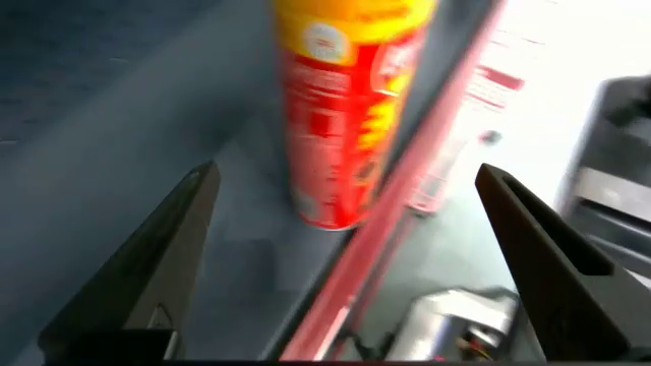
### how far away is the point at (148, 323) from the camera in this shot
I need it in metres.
0.073 metres.

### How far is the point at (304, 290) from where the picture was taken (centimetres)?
24.0 centimetres.

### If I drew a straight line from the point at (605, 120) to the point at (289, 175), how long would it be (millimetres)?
447 millimetres.

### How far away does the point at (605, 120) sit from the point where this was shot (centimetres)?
44.5 centimetres.

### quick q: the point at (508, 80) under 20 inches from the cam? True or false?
False.

